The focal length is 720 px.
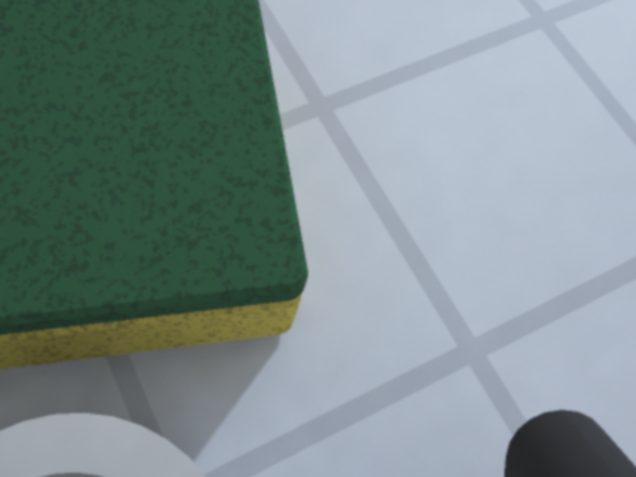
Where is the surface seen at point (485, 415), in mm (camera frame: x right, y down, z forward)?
(29, 30, 128)

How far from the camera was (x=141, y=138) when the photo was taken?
0.113m

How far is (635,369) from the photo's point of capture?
13.5 centimetres

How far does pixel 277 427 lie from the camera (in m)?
0.123

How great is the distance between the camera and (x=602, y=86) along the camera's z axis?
0.161 metres

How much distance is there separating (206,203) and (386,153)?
5.0cm

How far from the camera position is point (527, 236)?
0.144 m

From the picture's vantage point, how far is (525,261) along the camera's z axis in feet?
0.464

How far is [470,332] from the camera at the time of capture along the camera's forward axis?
0.440 feet

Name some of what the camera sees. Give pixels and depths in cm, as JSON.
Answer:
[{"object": "sponge", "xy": [31, 181], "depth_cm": 10.8}]

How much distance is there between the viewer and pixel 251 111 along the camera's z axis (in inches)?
4.62

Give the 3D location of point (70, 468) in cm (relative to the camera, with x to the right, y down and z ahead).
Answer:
(-3.4, 3.2, 9.8)

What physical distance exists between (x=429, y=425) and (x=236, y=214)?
50 millimetres
